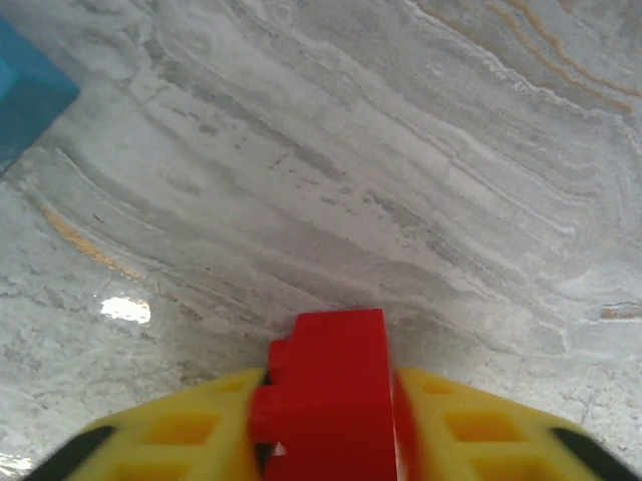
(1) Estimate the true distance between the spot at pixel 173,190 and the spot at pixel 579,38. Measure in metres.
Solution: 0.091 metres
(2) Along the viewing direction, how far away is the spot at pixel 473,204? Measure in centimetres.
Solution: 8.9 centimetres
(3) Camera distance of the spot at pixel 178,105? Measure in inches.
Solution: 2.9 inches
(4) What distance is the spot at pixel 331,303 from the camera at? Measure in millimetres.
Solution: 90 millimetres
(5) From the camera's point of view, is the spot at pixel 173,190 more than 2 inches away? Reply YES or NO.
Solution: YES
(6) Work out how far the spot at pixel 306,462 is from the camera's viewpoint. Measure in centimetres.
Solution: 6.8 centimetres
